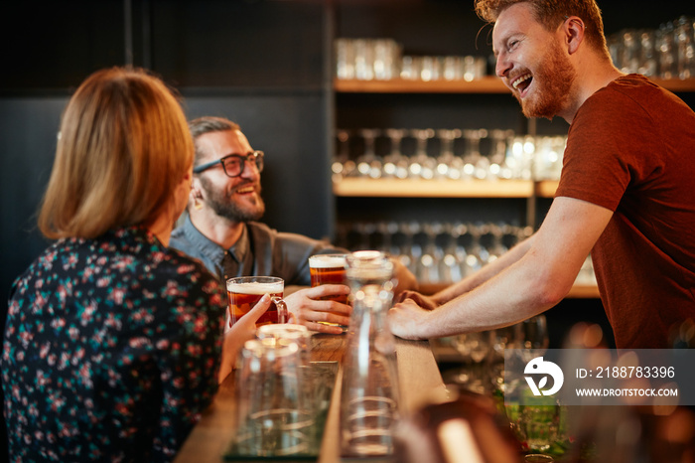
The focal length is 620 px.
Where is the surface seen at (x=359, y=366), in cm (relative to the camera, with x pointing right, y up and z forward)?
(2, -18, 83)

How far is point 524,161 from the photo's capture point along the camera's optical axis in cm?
311

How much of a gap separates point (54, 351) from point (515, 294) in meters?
0.83

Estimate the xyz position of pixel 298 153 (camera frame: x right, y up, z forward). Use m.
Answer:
(-0.28, 0.44, 3.53)

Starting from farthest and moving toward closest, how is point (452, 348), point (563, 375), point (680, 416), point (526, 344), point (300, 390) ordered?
point (452, 348) → point (526, 344) → point (563, 375) → point (300, 390) → point (680, 416)

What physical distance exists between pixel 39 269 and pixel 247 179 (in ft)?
4.45

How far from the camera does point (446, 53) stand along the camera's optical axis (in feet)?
11.7

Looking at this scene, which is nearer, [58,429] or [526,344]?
[58,429]

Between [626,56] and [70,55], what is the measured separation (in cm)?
304

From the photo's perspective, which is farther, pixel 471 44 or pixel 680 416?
pixel 471 44

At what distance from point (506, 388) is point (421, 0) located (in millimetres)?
2732

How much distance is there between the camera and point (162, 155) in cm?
97

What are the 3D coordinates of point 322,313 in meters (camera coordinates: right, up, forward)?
(-0.05, -0.17, 1.33)

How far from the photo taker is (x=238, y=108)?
3.47 m

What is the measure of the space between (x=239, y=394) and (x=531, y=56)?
1124 millimetres

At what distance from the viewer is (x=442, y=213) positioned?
3586mm

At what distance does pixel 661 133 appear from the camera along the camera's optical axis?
130 cm

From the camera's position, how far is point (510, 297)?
4.06ft

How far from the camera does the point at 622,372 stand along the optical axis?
117cm

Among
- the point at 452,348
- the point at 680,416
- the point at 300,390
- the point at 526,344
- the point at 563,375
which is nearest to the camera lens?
the point at 680,416

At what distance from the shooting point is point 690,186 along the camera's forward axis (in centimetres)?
133

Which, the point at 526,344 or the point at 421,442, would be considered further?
the point at 526,344

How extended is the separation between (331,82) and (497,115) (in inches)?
41.3
